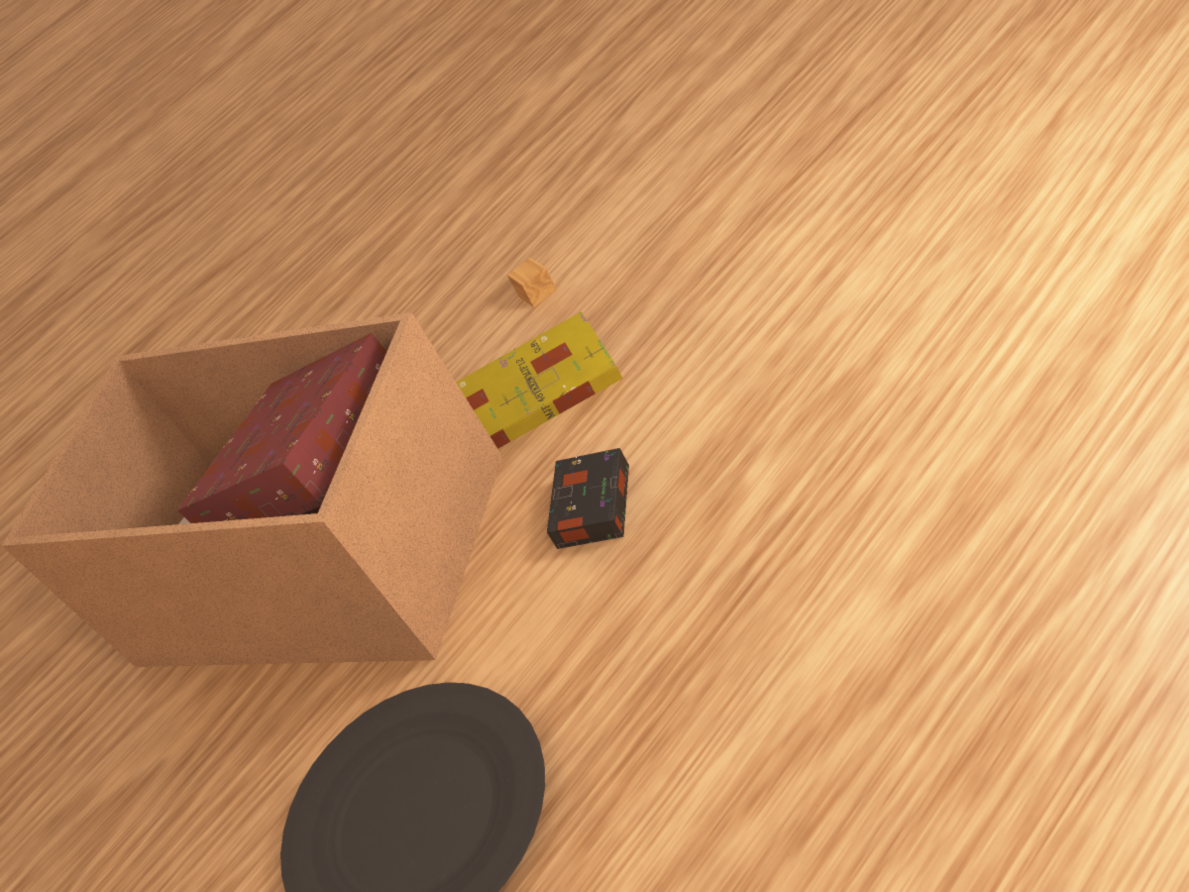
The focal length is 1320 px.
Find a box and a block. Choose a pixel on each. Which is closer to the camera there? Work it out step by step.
Box: pixel (289, 440), depth ≈ 120.0 cm
Block: pixel (531, 281), depth ≈ 158.2 cm
Compare the depths: 120.0 < 158.2
Answer: box
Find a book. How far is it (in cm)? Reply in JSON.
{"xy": [539, 380], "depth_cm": 147.1}
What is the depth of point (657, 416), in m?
1.39
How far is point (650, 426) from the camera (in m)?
1.39
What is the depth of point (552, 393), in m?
1.45
